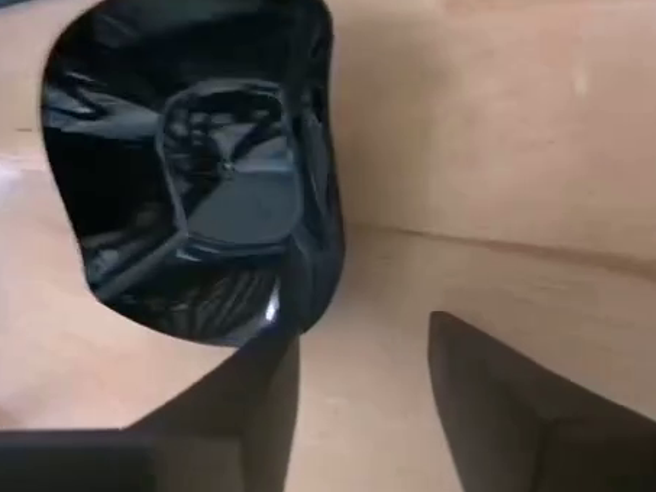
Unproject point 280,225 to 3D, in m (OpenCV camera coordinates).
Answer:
(-0.010, -0.004, 0.099)

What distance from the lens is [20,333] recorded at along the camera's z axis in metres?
0.23

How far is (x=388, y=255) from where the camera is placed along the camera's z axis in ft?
0.38

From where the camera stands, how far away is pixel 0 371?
24.5cm

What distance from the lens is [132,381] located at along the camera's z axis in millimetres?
184

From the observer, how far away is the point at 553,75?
0.302ft

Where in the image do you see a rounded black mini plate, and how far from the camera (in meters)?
(199, 178), 0.103 meters

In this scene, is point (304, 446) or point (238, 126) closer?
point (238, 126)

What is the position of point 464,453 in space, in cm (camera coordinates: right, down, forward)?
(2.5, 3.8, 8.6)

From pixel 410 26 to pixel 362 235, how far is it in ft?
0.16

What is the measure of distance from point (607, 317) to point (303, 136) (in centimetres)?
7.0

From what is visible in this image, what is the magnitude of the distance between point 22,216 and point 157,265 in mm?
134

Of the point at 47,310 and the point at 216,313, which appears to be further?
the point at 47,310

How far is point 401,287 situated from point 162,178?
6.2 centimetres

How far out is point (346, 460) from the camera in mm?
135

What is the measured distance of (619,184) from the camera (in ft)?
0.29

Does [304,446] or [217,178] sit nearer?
[217,178]

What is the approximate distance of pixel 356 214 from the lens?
0.12m
